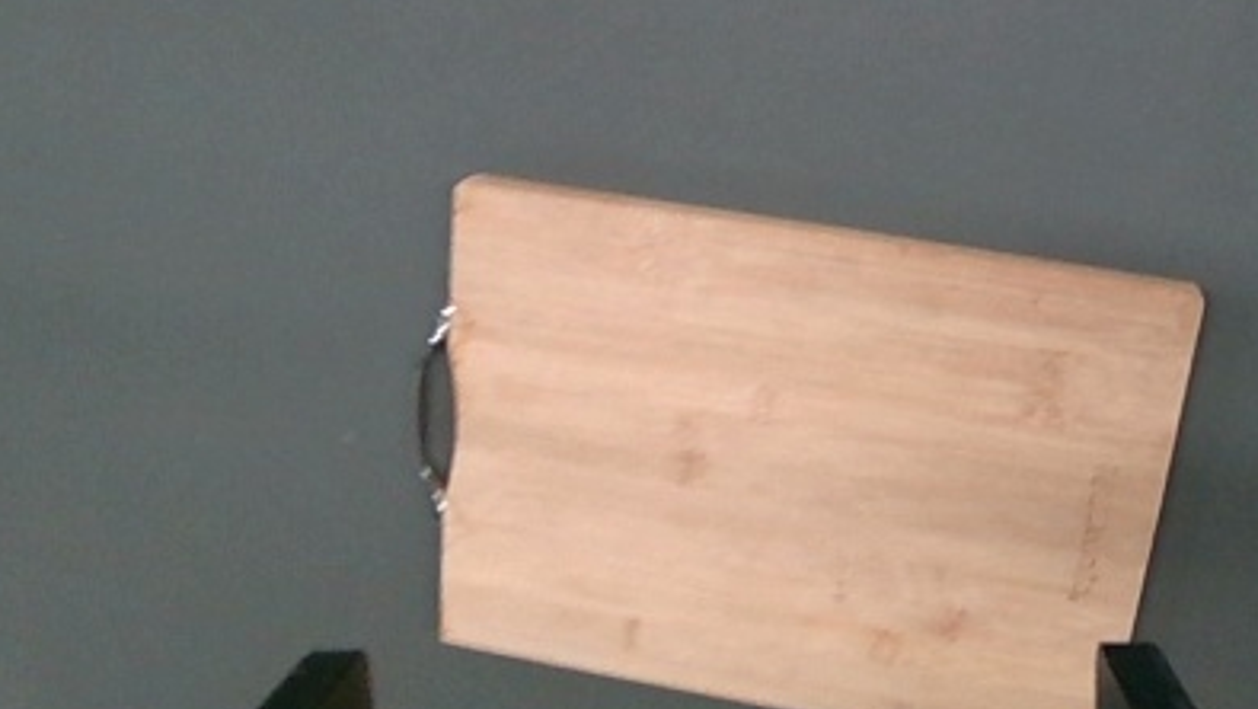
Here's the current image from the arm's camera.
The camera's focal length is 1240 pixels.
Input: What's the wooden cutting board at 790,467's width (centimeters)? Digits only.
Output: 32.4
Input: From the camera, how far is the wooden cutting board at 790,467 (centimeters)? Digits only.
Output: 56.5
